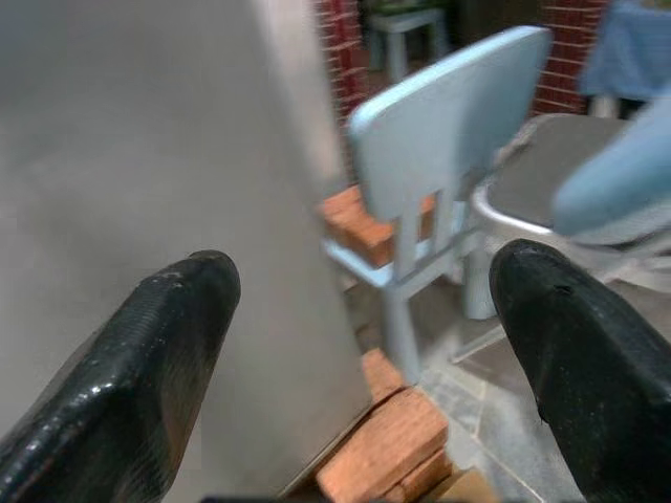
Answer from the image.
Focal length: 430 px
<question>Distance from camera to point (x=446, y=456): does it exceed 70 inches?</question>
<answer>Nope.</answer>
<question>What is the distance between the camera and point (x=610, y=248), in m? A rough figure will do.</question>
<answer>Approximately 0.54 meters.</answer>
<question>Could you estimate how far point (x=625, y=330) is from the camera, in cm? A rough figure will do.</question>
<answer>Approximately 6 centimeters.</answer>
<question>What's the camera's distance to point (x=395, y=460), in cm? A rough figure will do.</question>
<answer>Approximately 69 centimeters.</answer>
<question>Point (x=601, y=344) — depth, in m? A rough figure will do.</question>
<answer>Approximately 0.06 meters.</answer>
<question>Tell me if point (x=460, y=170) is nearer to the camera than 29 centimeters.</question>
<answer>Nope.</answer>
